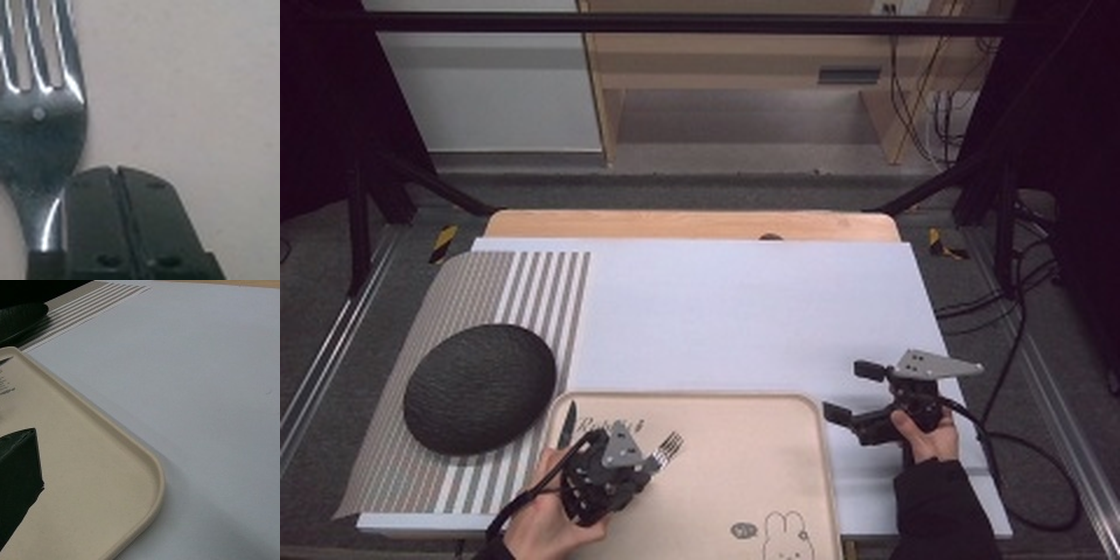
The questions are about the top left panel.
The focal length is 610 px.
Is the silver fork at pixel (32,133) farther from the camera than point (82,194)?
Yep.
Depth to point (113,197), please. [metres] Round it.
0.09 metres.
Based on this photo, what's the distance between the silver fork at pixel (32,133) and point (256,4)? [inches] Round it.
2 inches.
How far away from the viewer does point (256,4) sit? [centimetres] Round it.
14 centimetres.
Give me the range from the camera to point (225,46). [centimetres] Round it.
14 centimetres.
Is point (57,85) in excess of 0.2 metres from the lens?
Nope.
